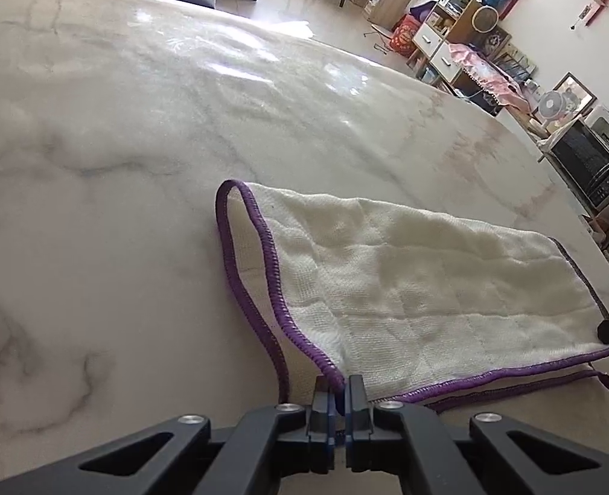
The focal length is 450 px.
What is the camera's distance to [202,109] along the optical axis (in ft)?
0.957

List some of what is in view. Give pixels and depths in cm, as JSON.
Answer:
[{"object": "marble table", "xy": [122, 117], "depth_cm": 25.0}]

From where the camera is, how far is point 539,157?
215.2 centimetres

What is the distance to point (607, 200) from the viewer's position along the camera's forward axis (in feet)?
5.798

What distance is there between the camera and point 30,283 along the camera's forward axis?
0.514 ft

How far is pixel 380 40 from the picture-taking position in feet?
11.884

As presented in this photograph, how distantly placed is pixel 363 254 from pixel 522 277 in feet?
0.458

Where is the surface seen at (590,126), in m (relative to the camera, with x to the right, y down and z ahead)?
(1.426, -0.643, 1.878)

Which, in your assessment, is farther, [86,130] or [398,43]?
[398,43]

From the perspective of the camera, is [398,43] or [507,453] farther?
[398,43]

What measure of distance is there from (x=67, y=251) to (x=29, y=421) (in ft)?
0.250

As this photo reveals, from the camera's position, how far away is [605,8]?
2.054 m

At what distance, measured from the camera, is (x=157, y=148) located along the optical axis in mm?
245

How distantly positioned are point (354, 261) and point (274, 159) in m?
0.101

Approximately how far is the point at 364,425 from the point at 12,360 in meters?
0.124

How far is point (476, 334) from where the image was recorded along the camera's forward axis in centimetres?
23.4

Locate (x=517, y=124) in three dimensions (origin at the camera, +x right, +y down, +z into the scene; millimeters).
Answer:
(1205, -730, 2304)

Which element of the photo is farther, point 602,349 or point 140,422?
point 602,349
